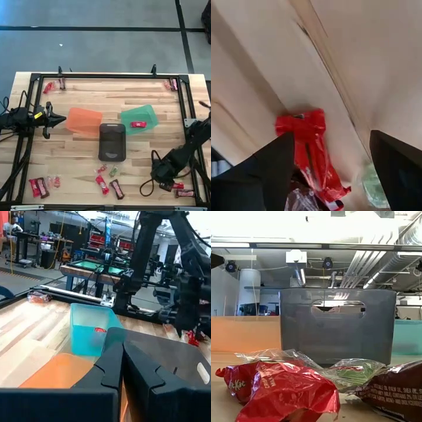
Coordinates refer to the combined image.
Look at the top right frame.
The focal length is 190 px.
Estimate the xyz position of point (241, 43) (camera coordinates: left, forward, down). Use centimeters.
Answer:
(3.8, 9.7, -3.2)

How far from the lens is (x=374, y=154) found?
0.321 feet

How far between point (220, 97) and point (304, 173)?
7.7 centimetres

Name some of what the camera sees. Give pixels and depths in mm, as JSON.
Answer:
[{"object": "red wrapper", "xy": [311, 146], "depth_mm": 118}]

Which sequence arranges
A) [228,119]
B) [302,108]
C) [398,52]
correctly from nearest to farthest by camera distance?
[398,52], [302,108], [228,119]

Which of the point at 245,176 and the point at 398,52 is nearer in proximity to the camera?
the point at 245,176

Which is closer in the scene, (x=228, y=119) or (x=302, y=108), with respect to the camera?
(x=302, y=108)

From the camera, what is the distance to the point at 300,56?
3.68 inches

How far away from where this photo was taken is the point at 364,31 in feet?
0.261

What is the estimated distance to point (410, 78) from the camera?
0.088m

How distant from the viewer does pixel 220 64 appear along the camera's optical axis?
109 millimetres

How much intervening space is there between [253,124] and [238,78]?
38 mm

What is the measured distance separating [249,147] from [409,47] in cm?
13.5

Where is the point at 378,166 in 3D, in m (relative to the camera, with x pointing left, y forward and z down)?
(-0.031, 0.094, 0.030)

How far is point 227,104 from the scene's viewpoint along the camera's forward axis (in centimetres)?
12.9

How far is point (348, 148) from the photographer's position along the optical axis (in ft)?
0.421

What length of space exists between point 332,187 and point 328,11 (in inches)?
4.81

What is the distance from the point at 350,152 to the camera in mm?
131
